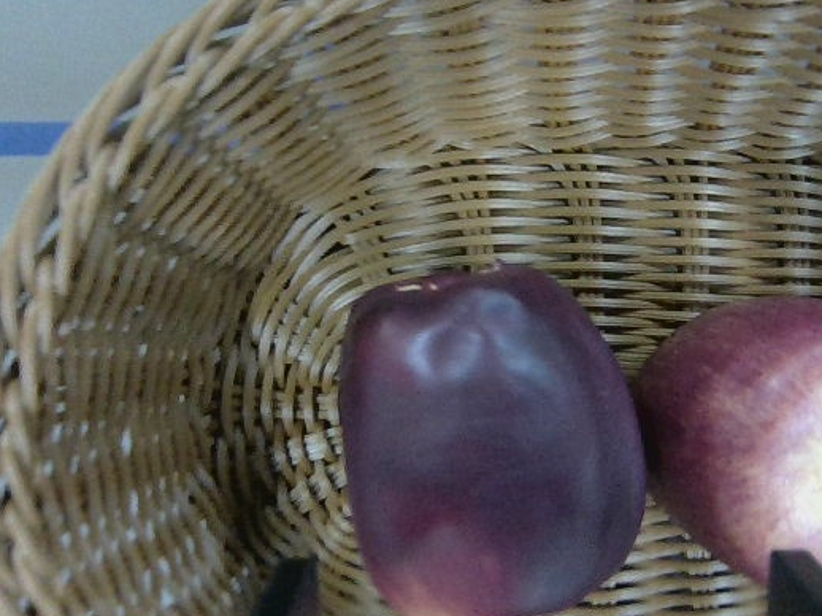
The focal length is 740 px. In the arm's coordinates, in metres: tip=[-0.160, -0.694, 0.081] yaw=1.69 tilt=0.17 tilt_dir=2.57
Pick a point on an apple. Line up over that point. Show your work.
Apple: at (803, 427)
Spot straight below the gripper: (538, 570)
Error right in the image: about 0.059 m
Error up in the image: about 0.029 m
Image right, in the arm's axes = (cos(yaw), sin(yaw)) = (cos(1.69), sin(1.69)) = (-0.119, 0.993)
Image up, in the arm's axes = (-sin(yaw), cos(yaw)) = (-0.993, -0.119)
Move = error right * image right + error up * image up = 0.059 * (-0.119, 0.993) + 0.029 * (-0.993, -0.119) = (-0.036, 0.055) m
New position = tip + move = (-0.160, -0.694) + (-0.036, 0.055) = (-0.196, -0.639) m
Distance to move = sqrt((-0.036)^2 + 0.055^2) = 0.066 m
Lined up already (within 0.02 m)? 0.066 >= 0.02, so no
